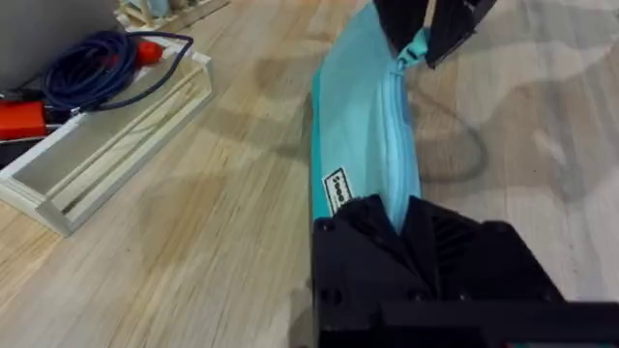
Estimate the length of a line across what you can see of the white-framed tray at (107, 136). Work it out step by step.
Actual span ≈ 5.5 cm
Edges: (93, 112), (136, 171)
Apparent span = √((136 - 93)² + (171 - 112)²) = 73 px
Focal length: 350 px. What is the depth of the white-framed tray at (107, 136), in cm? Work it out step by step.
Depth = focal length × actual span / apparent span = 350 × 5.5 / 73 = 26.4 cm
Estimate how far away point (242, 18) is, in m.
0.434
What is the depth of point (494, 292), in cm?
11.7
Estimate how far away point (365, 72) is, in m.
0.224
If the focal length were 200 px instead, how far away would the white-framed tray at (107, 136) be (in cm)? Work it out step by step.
Depth = focal length × actual span / apparent span = 200 × 5.5 / 73 = 15.1 cm
